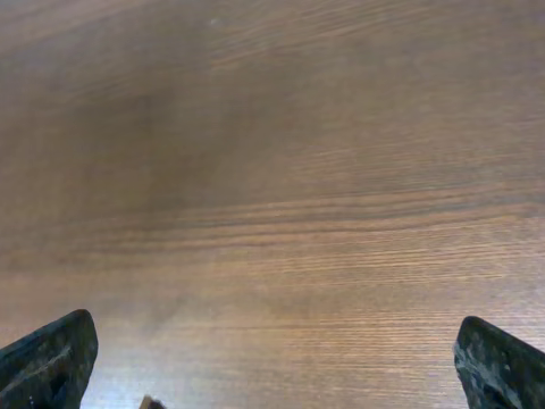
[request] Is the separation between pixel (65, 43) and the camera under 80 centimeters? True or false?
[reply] true
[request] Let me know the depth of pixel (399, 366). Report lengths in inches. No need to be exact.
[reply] Roughly 11 inches from the viewpoint.
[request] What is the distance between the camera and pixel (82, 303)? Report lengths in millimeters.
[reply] Around 366 millimeters.
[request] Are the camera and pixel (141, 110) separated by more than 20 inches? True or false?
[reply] false
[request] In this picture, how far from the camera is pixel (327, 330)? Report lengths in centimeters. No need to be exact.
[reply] The camera is 29 centimeters from pixel (327, 330).
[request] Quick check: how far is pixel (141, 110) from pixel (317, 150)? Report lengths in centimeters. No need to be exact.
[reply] About 19 centimeters apart.
